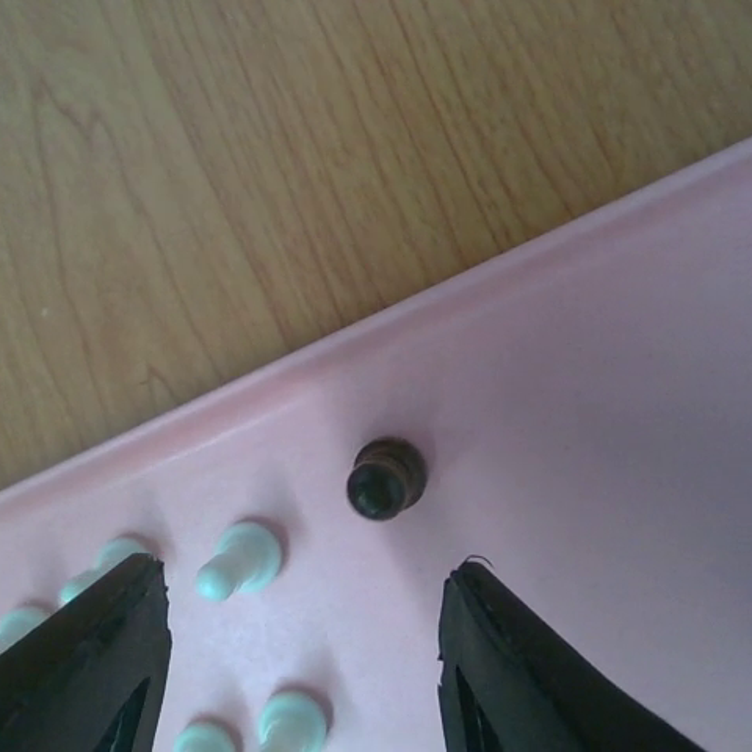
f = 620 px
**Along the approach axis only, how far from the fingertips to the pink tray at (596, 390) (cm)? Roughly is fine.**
4 centimeters

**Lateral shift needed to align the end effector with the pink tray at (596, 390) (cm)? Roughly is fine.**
right: 6 centimeters

